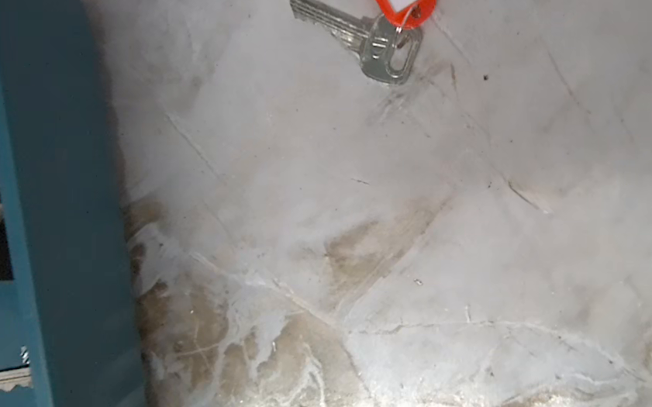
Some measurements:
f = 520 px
- How far from the camera would you say the spot at (186, 18) is? [cm]
- About 23.1 cm
- Depth comparison between the spot at (226, 86) and the spot at (641, 168): which is farther?
- The spot at (226, 86)
- What's the range from the camera to the spot at (105, 136)? [cm]
- About 23.3 cm
- distance camera the spot at (295, 292)
[cm]
- About 22.7 cm
- At what distance from the camera does the spot at (354, 346) appear? [cm]
- About 22.1 cm
- Could you estimate how far the spot at (422, 394) is from the camera? [cm]
- About 21.5 cm
- Let me check the distance from the spot at (295, 292) to the spot at (186, 18). [cm]
- About 11.1 cm
